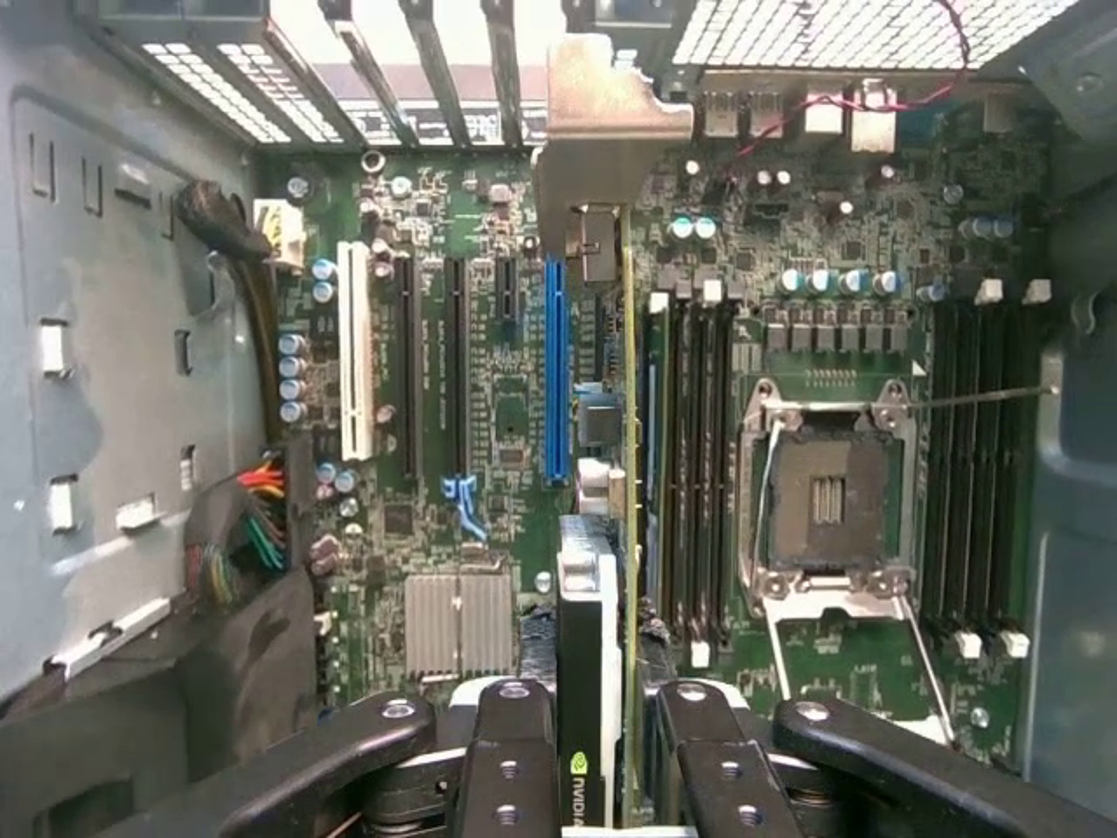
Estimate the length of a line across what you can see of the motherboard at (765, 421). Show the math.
Actual size ≈ 31.7 cm
Opposite edges: (284, 391), (1032, 438)
Apparent size = √((1032 - 284)² + (438 - 391)²) = 749 px
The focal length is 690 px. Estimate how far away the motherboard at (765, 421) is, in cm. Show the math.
Distance = focal length · actual size / apparent size = 690 · 31.7 / 749 = 29.2 cm
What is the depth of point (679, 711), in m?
0.102
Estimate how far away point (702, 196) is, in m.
0.281
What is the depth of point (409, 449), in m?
0.286
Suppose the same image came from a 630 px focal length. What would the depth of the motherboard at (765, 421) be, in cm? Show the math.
Distance = focal length · actual size / apparent size = 630 · 31.7 / 749 = 26.7 cm
